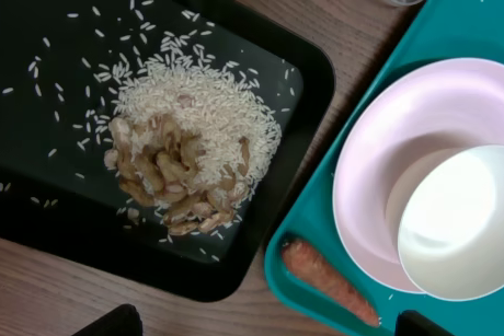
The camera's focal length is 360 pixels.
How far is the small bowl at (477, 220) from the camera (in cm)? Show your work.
True span ≈ 11.3 cm
Edges: (466, 150), (484, 294)
Span in pixels = √((484 − 466)² + (294 − 150)²) = 145 px
Distance from the camera = focal length × true span ÷ span in pixels = 360 × 11.3 ÷ 145 = 28.1 cm
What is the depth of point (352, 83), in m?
0.259
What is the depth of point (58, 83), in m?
0.230
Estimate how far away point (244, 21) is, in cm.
21.6
